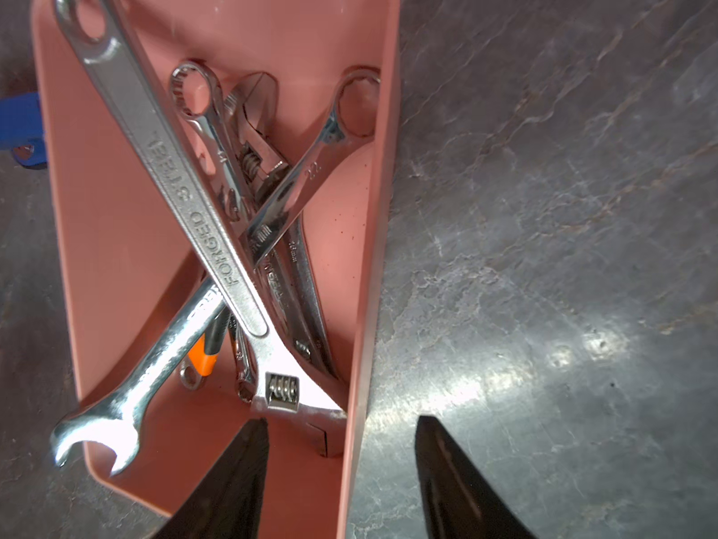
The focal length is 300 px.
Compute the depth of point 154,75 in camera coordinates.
about 11.7 cm
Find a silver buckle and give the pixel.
not in this picture
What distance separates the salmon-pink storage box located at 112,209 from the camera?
about 15.4 cm
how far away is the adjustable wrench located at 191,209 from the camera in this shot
about 13.5 cm
